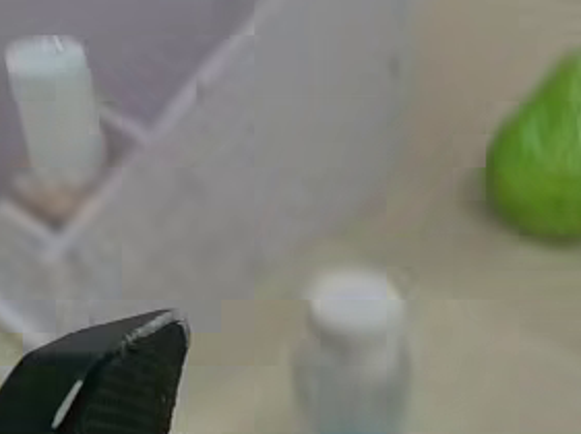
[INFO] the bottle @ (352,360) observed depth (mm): 198
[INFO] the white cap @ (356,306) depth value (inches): 7.7
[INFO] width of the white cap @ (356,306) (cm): 2.3
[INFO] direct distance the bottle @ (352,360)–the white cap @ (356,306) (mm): 14
